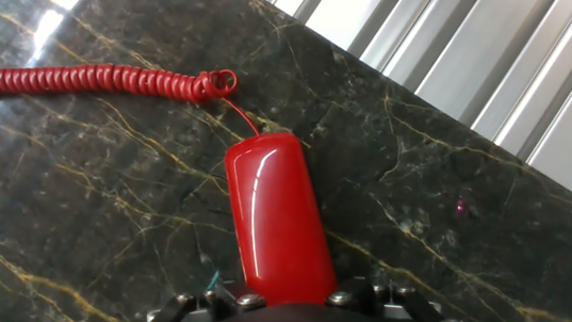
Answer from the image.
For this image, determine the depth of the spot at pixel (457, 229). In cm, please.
28.6 centimetres
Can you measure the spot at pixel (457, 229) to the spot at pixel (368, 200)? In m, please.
0.056 metres
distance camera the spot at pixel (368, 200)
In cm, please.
28.9 centimetres
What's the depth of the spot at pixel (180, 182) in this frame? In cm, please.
29.6 centimetres
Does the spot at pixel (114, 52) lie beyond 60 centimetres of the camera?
no
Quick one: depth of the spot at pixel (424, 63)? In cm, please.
29.3 centimetres
